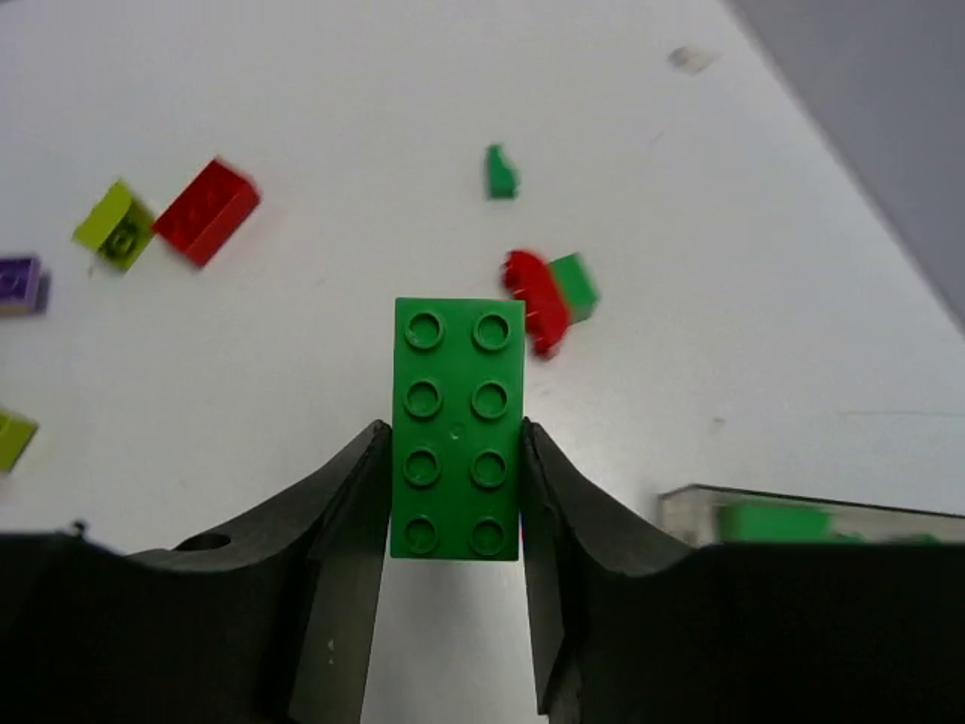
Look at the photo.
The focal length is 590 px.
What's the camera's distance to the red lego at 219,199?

351 mm

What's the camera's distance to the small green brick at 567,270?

327 mm

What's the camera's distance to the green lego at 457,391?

142 mm

